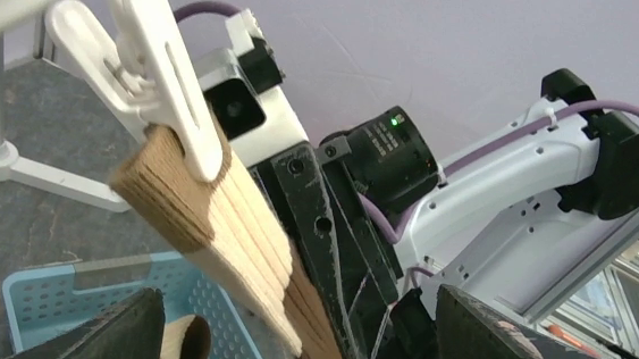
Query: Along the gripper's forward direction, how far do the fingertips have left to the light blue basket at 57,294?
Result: Something like 18.6cm.
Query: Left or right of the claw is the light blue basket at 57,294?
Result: It's left for the light blue basket at 57,294.
